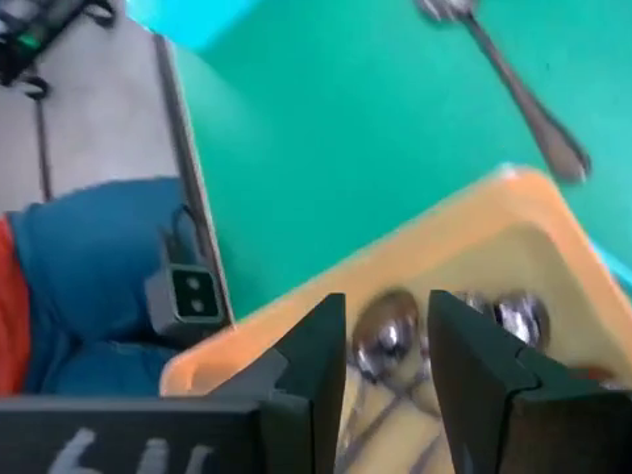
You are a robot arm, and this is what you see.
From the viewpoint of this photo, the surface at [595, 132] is 238 mm away.
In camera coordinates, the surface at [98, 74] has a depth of 2028 mm.
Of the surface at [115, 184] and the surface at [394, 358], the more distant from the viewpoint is the surface at [115, 184].
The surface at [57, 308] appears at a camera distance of 572 mm.
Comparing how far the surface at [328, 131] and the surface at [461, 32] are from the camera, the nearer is the surface at [461, 32].
